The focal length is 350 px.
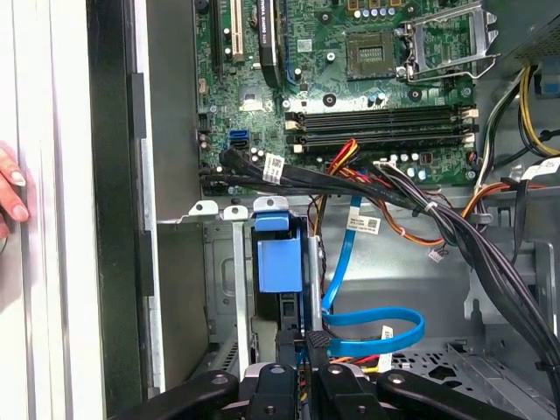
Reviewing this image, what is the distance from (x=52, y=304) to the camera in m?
0.35

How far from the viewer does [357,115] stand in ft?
0.99

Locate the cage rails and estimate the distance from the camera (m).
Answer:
[241,290], 0.176 m

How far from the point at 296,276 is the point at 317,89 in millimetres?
200

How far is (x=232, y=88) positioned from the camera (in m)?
0.32

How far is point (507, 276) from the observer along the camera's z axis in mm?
212

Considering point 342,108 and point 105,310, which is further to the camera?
point 342,108

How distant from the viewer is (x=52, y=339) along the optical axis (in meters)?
0.35

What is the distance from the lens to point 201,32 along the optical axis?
318 mm

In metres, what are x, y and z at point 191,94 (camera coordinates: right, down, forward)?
(-0.074, -0.102, 0.294)

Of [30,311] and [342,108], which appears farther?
[30,311]

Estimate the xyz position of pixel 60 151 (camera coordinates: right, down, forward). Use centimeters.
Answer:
(-22.1, -6.3, 35.0)

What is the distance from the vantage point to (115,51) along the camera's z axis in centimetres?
16.1

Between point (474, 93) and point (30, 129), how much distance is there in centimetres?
43.2

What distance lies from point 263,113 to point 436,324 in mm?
250

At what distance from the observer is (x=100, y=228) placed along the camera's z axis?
0.530ft

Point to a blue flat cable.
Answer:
[376, 345]

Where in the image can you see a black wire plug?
(288, 308)

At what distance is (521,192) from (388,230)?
0.12m

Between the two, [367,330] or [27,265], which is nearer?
[367,330]
